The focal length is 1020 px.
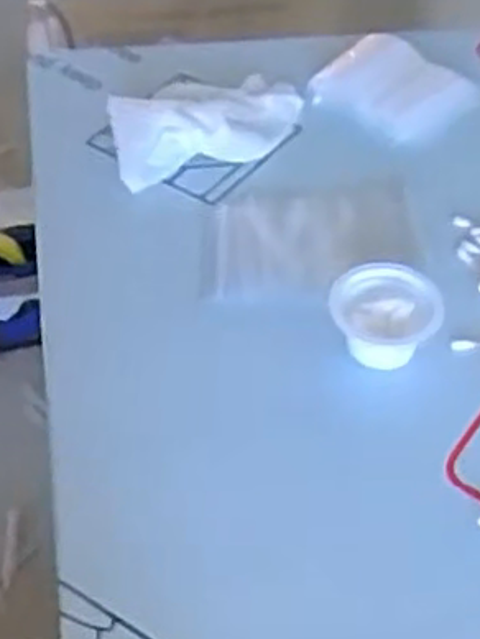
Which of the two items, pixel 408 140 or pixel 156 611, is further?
pixel 408 140

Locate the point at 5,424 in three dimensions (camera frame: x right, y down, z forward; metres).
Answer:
(-0.233, 0.106, 1.037)

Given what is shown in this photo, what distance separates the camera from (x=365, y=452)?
0.453 metres

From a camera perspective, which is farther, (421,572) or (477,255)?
(477,255)

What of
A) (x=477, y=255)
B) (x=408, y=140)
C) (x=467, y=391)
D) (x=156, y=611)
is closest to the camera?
(x=156, y=611)

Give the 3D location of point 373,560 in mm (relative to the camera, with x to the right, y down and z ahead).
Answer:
(56, 101, 419)

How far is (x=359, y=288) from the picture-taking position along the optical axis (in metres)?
0.500

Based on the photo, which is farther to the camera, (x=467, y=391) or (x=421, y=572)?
(x=467, y=391)

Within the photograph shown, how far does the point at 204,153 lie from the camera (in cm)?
59.0

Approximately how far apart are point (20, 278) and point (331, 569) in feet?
2.254

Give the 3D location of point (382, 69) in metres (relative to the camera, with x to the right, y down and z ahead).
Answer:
(0.088, -0.153, 0.640)

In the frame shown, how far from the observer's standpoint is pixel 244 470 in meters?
0.454

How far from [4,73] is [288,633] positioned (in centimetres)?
109.4

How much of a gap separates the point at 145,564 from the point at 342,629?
8.8 cm

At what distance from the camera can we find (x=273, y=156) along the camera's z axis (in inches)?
23.73

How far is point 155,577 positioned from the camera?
0.420 m

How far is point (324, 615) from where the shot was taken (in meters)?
0.403

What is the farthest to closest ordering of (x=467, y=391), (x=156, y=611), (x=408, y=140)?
1. (x=408, y=140)
2. (x=467, y=391)
3. (x=156, y=611)

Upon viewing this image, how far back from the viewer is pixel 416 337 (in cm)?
48.6

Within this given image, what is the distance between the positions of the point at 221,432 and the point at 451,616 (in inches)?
5.32

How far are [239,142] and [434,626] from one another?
307mm

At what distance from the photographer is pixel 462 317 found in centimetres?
51.2

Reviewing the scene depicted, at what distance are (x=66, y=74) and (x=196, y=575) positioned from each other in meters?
0.360
